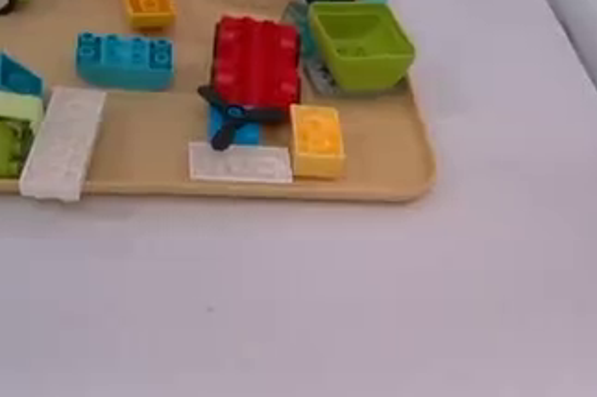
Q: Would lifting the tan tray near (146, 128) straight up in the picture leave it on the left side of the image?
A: yes
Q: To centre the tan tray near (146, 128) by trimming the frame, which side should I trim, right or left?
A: right
